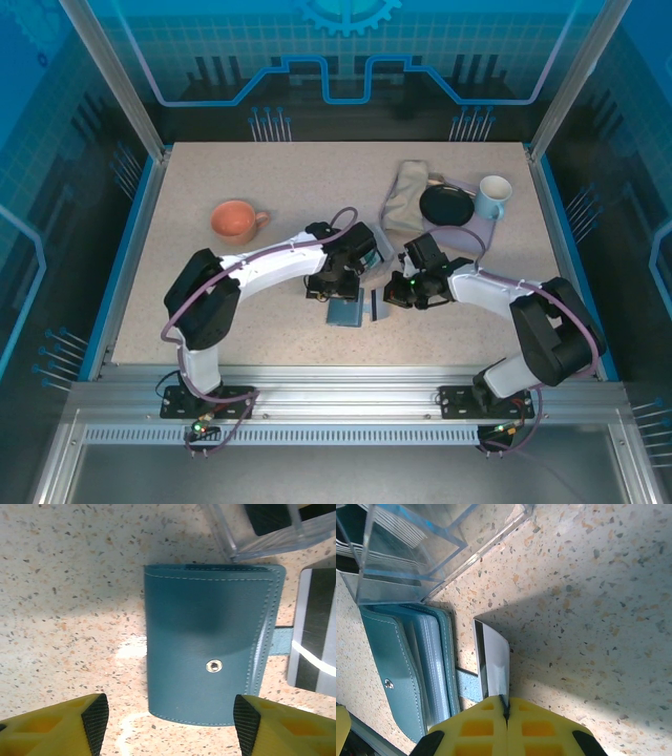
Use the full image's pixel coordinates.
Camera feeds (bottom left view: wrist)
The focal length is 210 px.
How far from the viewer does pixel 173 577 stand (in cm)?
10.4

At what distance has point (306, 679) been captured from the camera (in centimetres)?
14.7

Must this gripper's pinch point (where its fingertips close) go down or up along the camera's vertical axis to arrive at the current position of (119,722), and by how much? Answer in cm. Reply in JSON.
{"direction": "down", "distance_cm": 4.5}

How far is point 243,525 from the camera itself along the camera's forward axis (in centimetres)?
11.4

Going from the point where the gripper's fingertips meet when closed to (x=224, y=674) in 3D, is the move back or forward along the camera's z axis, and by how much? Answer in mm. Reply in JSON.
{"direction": "forward", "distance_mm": 29}

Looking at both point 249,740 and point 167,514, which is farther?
point 167,514

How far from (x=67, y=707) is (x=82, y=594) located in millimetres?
77

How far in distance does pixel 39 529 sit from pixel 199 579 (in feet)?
0.31

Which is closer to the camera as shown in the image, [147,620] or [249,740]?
[249,740]

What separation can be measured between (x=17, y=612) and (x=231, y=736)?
19.5 cm

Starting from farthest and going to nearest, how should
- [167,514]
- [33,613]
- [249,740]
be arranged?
[33,613], [167,514], [249,740]

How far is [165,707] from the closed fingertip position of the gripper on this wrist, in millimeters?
51

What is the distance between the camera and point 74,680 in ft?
0.51

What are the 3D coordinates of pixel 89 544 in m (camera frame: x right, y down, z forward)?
(-0.045, -0.049, 0.117)

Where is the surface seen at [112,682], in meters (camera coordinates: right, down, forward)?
(-0.042, 0.041, 0.156)

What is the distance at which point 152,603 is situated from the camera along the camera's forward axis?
114 millimetres

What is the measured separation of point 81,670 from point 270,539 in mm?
153

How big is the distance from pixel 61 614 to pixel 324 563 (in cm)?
16.8

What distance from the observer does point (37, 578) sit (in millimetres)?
125

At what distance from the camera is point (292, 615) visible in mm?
136

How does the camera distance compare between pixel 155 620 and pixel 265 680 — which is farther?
pixel 265 680

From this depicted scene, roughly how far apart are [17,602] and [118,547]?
0.08m

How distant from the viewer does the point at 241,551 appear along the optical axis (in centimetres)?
11.9

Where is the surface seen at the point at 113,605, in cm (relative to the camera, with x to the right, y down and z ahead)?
(-3.5, -1.6, 13.2)

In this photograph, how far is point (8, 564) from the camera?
0.398 feet

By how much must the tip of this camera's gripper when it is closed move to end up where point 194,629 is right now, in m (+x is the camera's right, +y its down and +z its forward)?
(0.013, -0.034, 0.019)

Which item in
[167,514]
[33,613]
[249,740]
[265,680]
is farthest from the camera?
[265,680]
